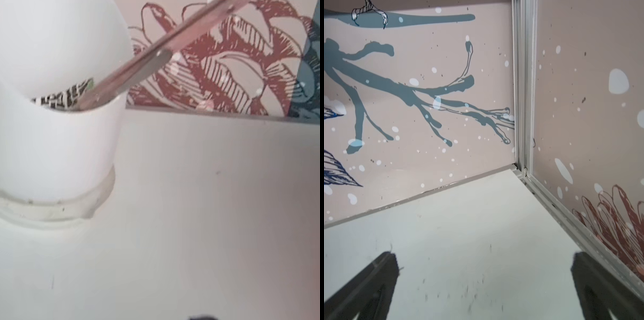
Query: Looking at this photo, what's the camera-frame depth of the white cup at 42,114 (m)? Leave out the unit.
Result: 0.25
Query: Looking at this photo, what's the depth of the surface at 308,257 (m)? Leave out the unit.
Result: 0.37
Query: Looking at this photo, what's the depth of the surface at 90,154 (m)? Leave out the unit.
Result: 0.30
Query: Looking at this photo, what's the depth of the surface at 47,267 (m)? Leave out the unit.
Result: 0.30
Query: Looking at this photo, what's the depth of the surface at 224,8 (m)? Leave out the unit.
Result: 0.26
